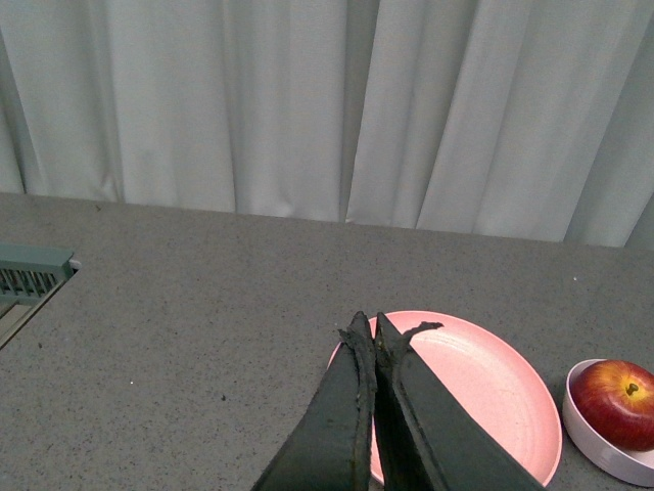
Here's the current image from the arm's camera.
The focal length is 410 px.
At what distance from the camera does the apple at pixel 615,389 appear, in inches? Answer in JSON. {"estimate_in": 14.6}
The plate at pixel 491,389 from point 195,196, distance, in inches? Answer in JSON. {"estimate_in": 22.4}
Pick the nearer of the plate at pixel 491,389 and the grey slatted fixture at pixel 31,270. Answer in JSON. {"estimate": "plate"}
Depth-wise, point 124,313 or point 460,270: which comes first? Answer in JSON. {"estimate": "point 124,313"}
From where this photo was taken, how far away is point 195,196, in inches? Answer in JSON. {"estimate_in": 29.1}
